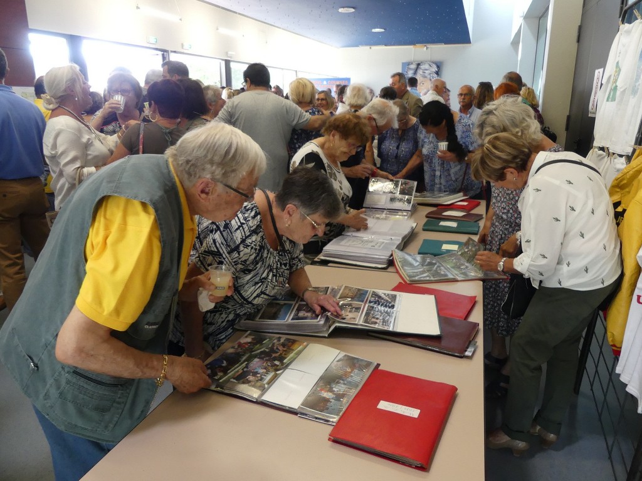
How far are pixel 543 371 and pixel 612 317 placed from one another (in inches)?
42.3

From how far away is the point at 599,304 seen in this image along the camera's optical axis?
163cm

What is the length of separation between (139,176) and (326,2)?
6785 mm

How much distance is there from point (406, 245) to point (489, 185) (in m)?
1.17

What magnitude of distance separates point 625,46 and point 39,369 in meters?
2.80

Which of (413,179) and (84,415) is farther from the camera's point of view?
(413,179)

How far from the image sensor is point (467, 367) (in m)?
1.26

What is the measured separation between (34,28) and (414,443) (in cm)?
630

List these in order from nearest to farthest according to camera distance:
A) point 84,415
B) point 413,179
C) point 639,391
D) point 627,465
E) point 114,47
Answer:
point 84,415 → point 639,391 → point 627,465 → point 413,179 → point 114,47

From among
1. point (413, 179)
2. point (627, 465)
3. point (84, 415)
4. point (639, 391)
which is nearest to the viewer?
point (84, 415)

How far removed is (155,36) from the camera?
709 centimetres

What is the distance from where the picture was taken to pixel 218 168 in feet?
3.34

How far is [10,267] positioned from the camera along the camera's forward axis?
9.43 feet

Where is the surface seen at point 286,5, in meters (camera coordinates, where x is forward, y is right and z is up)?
(7.16, -0.55, 3.77)

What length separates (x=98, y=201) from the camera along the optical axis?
3.00ft

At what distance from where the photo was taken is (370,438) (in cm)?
97

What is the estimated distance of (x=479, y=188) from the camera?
3.29 metres

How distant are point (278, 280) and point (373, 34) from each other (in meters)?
10.4

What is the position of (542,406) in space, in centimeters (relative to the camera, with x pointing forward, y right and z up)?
(200, 99, -75)

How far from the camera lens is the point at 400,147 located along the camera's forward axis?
3.50m

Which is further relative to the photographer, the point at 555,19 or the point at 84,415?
the point at 555,19

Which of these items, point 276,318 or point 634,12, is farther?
point 634,12

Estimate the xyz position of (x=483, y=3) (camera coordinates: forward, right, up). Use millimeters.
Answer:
(11938, 4345, 6337)
